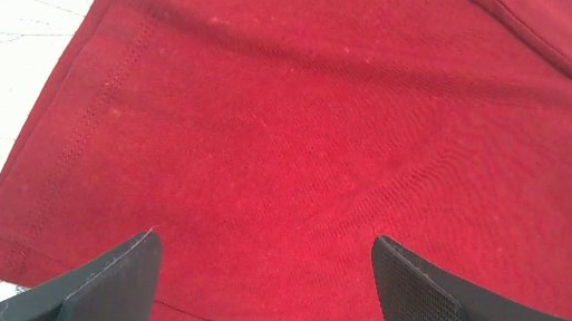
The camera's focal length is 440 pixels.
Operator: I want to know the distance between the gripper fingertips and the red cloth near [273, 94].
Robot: Roughly 0.127 metres
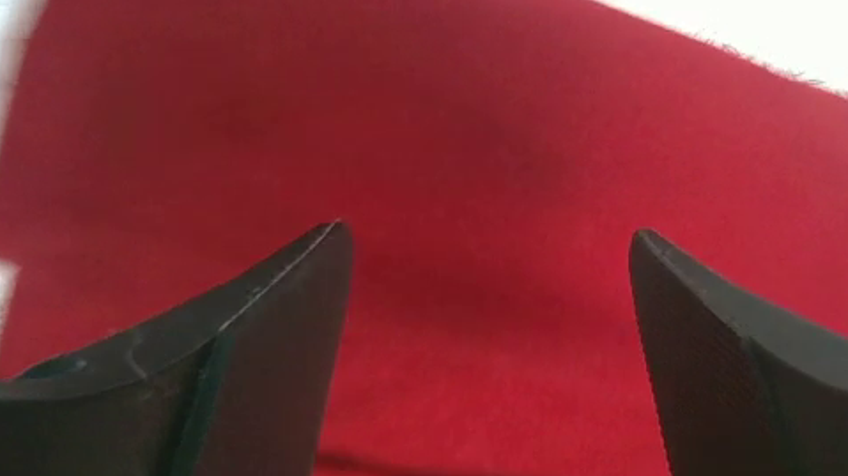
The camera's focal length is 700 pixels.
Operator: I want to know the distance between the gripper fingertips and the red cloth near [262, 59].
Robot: Roughly 0.066 metres
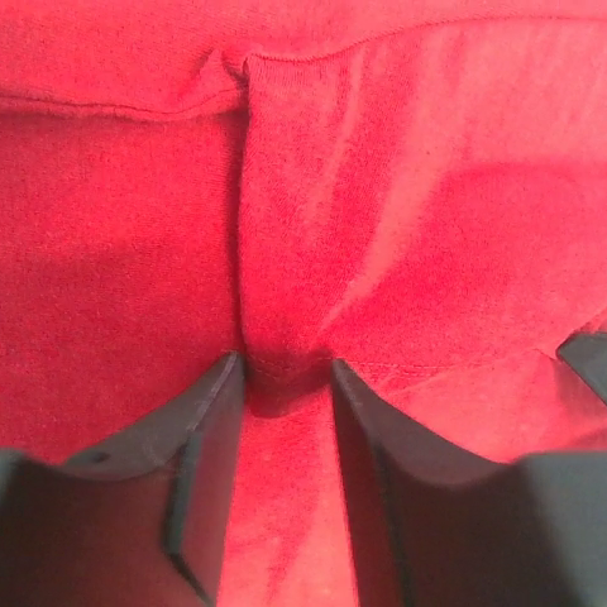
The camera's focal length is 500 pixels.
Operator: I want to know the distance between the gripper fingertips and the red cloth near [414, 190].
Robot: Roughly 0.068 metres
